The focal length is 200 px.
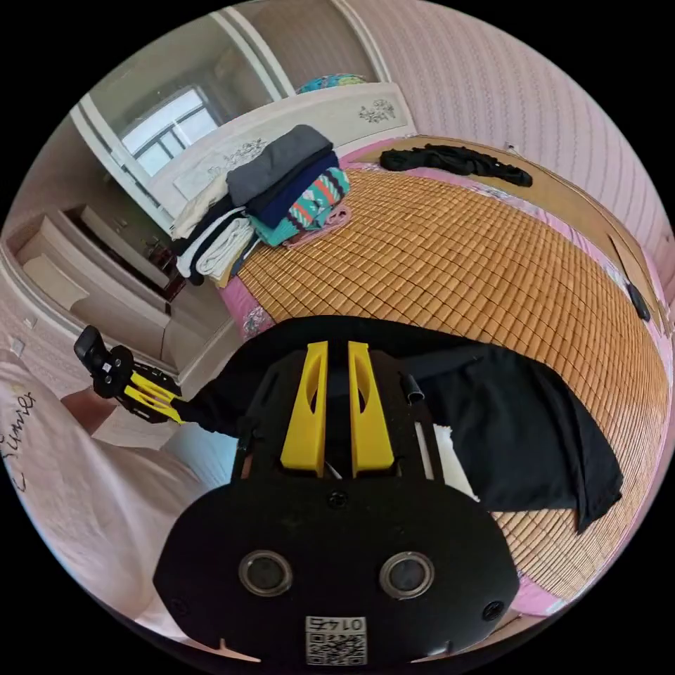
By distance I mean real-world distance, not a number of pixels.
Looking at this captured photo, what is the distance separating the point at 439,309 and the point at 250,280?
62.4 centimetres

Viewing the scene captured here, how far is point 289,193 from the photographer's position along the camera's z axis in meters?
0.49

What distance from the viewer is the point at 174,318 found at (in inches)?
87.33

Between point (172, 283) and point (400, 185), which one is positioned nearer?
point (400, 185)

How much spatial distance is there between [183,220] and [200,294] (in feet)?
7.26

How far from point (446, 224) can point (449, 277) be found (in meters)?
0.24

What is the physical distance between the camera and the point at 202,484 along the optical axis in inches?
11.17

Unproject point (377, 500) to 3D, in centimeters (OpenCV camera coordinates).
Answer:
(1.0, 4.3, 4.3)

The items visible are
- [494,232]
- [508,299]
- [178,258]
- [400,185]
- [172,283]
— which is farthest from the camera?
[172,283]

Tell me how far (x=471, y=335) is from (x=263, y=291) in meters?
0.60

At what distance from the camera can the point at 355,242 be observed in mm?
568

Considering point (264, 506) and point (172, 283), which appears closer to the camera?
point (264, 506)

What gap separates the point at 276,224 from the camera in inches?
21.29

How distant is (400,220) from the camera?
0.56 metres

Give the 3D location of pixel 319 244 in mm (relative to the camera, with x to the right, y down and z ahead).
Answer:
(-70, -338, 617)

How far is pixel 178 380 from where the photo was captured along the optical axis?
1640 mm

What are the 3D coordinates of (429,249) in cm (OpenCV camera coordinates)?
(24.9, -26.1, 47.7)

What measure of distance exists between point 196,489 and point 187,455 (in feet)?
0.24

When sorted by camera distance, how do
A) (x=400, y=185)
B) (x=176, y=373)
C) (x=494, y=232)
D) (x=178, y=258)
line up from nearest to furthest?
(x=494, y=232) → (x=178, y=258) → (x=400, y=185) → (x=176, y=373)

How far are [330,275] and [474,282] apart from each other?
15.09 inches

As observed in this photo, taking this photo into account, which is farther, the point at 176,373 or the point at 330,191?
the point at 176,373

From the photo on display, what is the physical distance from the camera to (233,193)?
0.46 meters

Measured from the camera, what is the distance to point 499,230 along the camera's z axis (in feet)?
1.46
